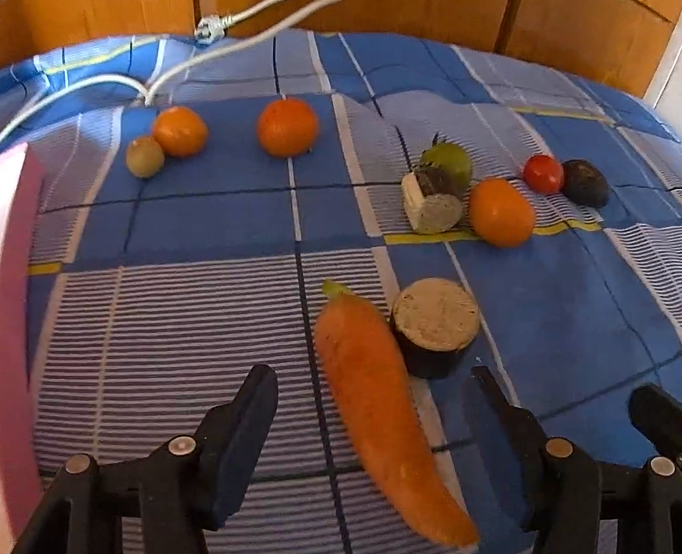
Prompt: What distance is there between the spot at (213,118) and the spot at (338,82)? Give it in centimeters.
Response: 11.9 centimeters

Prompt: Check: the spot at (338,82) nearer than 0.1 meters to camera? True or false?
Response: false

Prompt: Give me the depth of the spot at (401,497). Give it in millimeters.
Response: 104 millimeters

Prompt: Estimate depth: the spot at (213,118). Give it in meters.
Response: 0.241 meters

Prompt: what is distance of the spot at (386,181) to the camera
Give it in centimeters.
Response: 22.3 centimeters

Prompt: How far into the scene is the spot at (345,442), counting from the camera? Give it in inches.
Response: 5.1 inches

